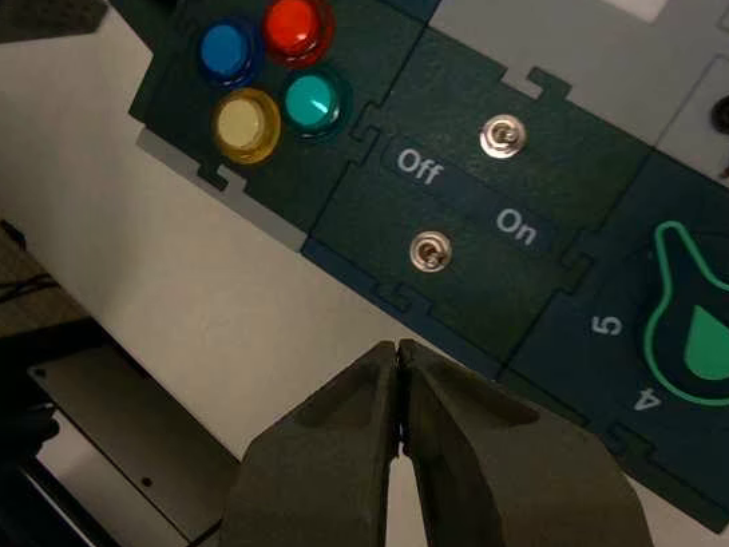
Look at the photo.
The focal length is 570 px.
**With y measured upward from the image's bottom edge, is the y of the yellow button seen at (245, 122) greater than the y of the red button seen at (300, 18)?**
no

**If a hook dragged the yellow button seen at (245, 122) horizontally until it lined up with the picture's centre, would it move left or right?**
right

